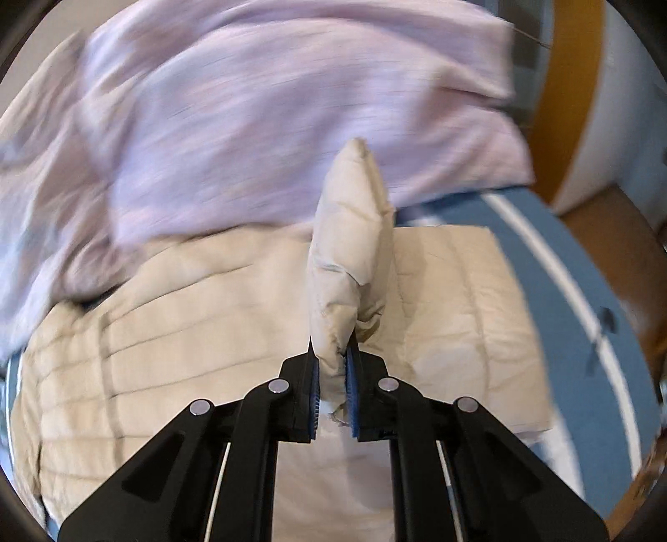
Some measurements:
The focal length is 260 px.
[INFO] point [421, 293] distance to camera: 20.3 centimeters.
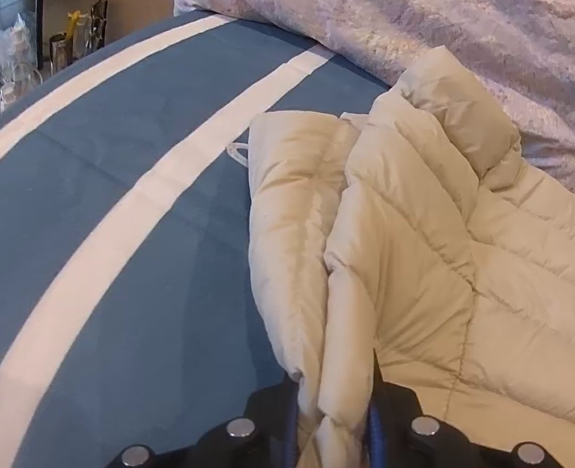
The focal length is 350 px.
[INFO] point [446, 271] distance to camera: 16.4 centimeters.
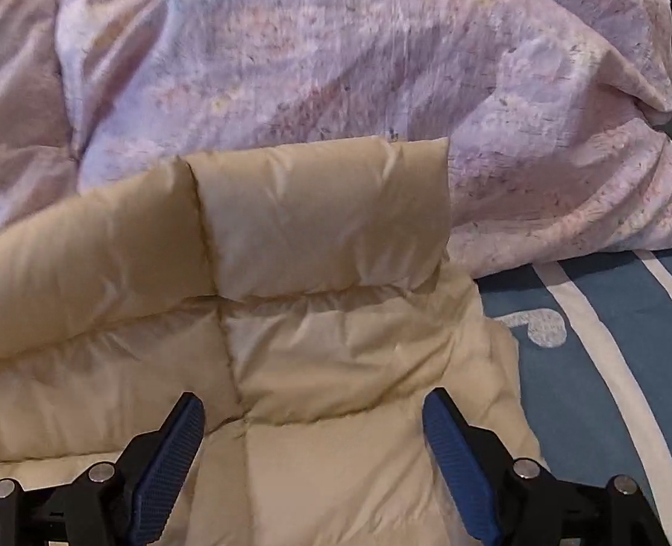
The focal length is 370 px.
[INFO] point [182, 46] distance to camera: 16.9 centimeters.
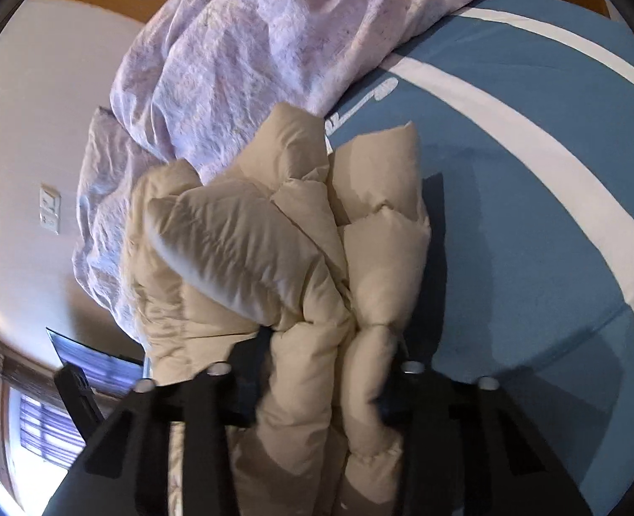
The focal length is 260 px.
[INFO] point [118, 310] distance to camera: 60.5 centimeters.
